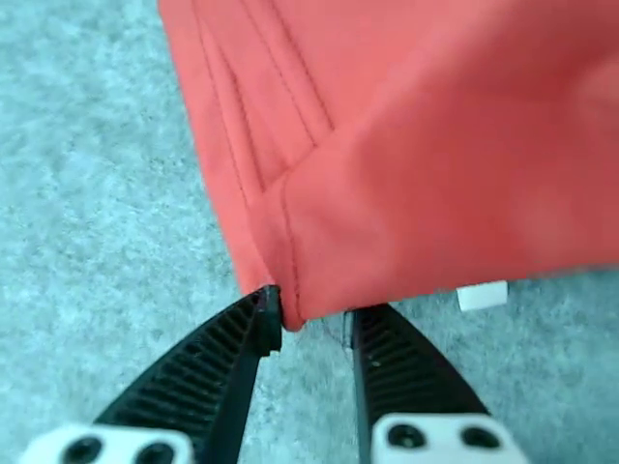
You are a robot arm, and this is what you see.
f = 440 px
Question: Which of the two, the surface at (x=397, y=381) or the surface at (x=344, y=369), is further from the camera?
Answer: the surface at (x=344, y=369)

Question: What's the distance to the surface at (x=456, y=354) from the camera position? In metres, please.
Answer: 0.155 m or so.

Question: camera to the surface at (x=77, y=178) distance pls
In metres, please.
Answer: I'd estimate 0.150 m.

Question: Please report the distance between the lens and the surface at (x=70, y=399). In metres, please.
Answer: Depth: 0.179 m.

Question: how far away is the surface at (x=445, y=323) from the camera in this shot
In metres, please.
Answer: Estimated at 0.152 m.

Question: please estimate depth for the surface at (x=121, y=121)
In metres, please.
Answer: About 0.143 m from the camera.

